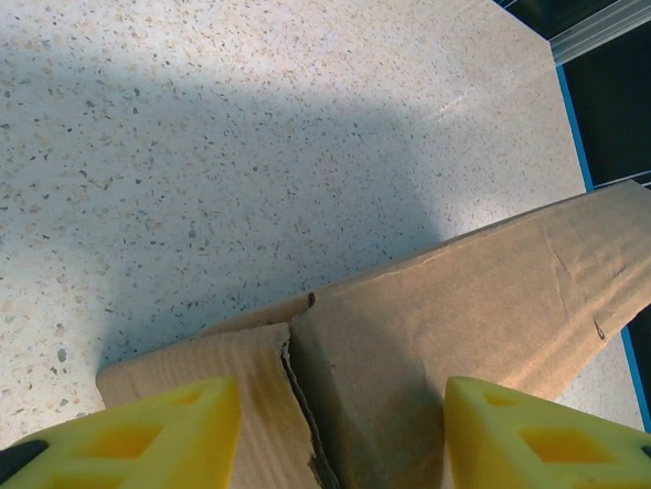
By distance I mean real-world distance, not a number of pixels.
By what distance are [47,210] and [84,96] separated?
0.063m

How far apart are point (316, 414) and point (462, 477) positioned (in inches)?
1.22

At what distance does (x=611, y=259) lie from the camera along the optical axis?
20.4 cm

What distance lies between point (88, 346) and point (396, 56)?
1.168ft

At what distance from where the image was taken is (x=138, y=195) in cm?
22.6

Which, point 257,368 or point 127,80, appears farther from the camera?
point 127,80

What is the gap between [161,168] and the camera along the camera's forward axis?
23.8 centimetres

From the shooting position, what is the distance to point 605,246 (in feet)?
0.676

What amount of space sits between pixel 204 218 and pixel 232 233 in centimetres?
1.9

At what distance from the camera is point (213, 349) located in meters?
0.114

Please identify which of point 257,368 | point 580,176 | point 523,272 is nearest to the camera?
point 257,368

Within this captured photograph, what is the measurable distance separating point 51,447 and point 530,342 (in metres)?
0.128

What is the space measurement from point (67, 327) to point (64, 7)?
0.164 metres

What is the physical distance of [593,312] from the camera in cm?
17.0

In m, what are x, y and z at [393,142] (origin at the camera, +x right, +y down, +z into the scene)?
(0.060, -0.089, 0.374)

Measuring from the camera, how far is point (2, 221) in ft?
0.614

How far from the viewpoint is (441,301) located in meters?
0.120

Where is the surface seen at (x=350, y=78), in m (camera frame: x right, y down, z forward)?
(0.021, -0.138, 0.356)

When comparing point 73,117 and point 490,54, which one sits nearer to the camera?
point 73,117

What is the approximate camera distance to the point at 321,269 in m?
0.293

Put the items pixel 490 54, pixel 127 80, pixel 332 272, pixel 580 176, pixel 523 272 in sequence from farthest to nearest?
pixel 580 176 → pixel 490 54 → pixel 332 272 → pixel 127 80 → pixel 523 272

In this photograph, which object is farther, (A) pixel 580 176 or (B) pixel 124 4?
(A) pixel 580 176

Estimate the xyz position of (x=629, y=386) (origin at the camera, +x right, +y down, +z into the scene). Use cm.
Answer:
(43.5, 20.4, 60.1)
